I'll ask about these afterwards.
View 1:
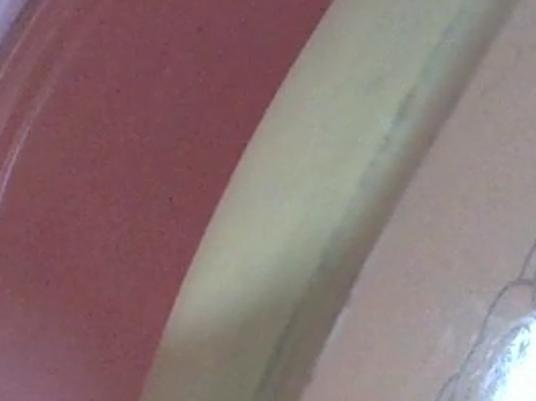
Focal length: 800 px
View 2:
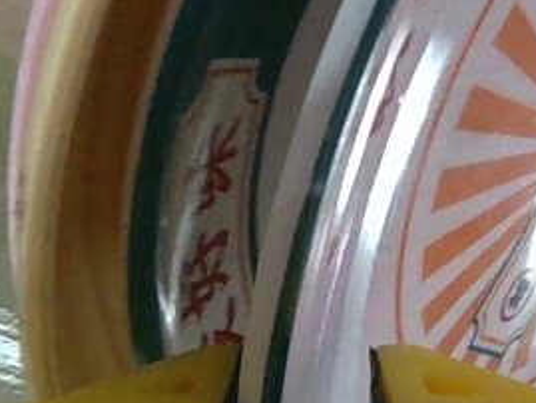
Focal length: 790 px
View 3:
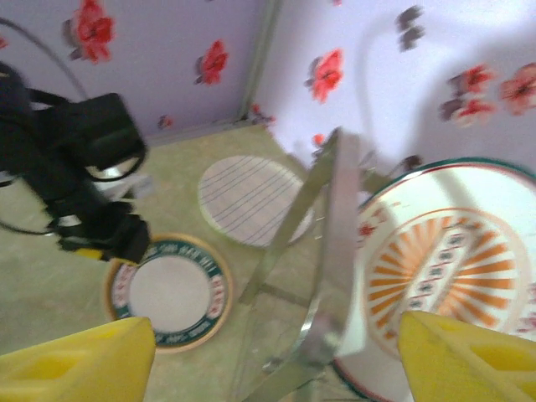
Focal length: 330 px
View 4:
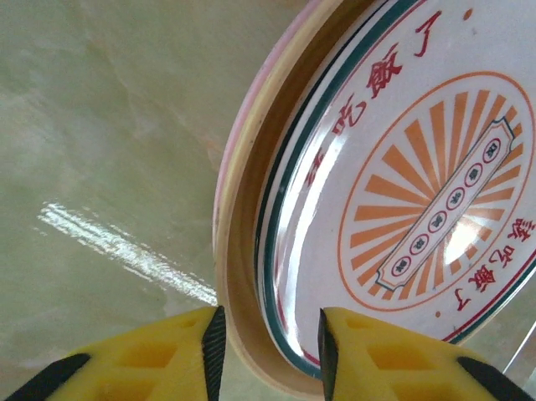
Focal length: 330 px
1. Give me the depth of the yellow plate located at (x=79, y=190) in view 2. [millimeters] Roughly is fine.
83 mm
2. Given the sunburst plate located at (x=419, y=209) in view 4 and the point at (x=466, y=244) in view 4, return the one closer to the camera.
the sunburst plate located at (x=419, y=209) in view 4
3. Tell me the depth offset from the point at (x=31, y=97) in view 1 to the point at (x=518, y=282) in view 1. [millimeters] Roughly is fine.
21 mm
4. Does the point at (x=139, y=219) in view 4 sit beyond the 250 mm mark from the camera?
no
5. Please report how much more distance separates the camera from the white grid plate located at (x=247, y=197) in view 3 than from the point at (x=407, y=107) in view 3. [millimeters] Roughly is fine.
126 mm
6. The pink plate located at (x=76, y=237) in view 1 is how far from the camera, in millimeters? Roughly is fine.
122 mm
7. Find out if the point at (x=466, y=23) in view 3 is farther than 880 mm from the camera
no
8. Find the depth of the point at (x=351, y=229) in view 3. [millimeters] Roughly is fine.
193 mm
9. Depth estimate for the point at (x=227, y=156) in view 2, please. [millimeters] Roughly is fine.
100 mm
